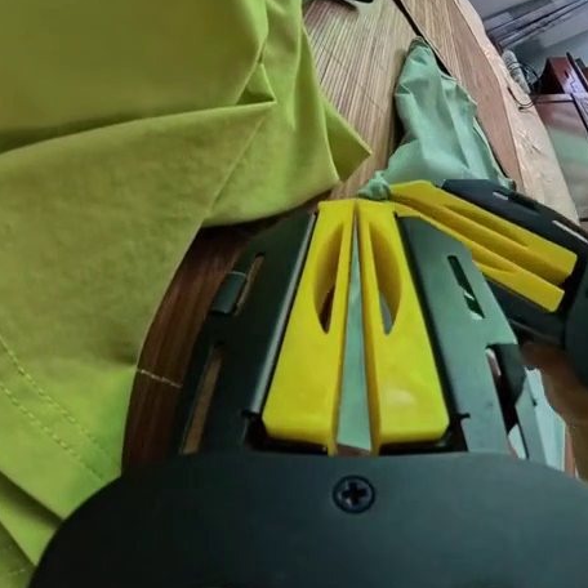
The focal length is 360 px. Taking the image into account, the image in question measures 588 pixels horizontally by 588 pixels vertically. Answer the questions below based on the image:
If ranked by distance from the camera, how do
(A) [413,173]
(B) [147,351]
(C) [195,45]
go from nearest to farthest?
(C) [195,45]
(B) [147,351]
(A) [413,173]

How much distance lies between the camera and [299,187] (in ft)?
0.648

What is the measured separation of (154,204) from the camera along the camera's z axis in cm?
12.4

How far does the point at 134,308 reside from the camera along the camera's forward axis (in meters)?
0.133

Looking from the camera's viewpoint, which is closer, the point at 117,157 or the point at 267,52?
the point at 117,157

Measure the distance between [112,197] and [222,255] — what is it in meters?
0.075

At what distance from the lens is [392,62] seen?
357mm

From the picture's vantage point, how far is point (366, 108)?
0.297 metres

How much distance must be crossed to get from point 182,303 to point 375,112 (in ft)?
0.851

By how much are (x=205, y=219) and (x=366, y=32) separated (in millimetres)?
328

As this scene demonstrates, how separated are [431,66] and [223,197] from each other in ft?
1.299

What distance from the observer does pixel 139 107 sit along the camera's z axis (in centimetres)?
10.8

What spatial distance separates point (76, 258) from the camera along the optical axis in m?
0.111

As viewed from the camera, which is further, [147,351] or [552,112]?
[552,112]

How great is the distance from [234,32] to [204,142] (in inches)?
1.69

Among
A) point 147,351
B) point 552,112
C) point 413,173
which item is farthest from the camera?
point 552,112

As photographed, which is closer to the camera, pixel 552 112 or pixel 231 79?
pixel 231 79

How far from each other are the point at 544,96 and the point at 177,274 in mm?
2171

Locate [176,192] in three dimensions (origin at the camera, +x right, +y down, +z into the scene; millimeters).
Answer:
(-45, -36, 128)

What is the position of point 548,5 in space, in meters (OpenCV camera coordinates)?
(1.789, -1.993, 1.576)

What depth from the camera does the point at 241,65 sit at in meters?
0.122

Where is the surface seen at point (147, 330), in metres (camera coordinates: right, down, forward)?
(-0.059, 0.016, 0.143)

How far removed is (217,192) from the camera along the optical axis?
0.472 ft
